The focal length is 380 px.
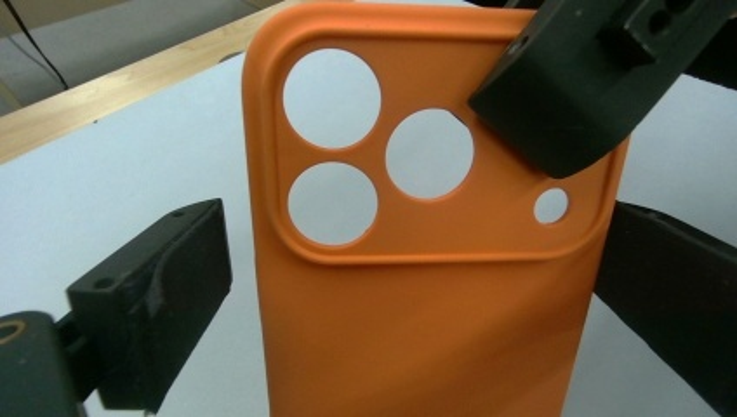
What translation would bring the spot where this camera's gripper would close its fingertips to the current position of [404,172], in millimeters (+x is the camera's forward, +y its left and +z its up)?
(158, -16, 32)

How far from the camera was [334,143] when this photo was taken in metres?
0.290

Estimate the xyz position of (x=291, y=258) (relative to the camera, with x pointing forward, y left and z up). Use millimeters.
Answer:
(73, 15, -10)

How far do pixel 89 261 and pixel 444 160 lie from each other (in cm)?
23.8

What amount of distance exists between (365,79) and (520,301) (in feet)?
0.991

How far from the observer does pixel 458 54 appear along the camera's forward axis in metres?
0.072

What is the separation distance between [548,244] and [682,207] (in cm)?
24.5

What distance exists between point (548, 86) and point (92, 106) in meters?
0.411

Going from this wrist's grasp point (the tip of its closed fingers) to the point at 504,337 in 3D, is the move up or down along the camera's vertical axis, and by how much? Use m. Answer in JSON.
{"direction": "down", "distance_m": 0.023}

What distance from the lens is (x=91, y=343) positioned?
57 mm

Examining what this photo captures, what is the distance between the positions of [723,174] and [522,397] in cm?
29.2

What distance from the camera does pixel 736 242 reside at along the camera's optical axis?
0.231 m

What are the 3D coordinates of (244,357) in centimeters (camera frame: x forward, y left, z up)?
(18.6, 6.1, -7.4)

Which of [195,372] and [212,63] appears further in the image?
[212,63]

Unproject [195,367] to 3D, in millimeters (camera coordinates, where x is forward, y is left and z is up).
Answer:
(183, 84, -78)

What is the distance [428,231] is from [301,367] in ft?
0.134

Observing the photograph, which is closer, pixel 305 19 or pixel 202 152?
pixel 305 19

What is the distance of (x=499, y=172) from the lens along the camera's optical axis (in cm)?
7.0

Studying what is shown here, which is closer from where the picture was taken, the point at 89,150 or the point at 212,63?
the point at 89,150

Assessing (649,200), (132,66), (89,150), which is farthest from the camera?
(132,66)

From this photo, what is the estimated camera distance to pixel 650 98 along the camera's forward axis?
0.061 m

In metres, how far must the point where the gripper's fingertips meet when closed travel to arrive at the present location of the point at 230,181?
0.186

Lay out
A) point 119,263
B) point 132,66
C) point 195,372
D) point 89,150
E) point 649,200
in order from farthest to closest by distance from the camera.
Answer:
point 132,66
point 89,150
point 649,200
point 195,372
point 119,263

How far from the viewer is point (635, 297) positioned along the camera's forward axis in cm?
7.8

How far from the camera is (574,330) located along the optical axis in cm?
8.6

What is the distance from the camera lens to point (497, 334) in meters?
0.084

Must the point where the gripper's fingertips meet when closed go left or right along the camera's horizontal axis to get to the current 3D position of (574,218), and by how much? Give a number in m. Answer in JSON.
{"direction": "right", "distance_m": 0.032}
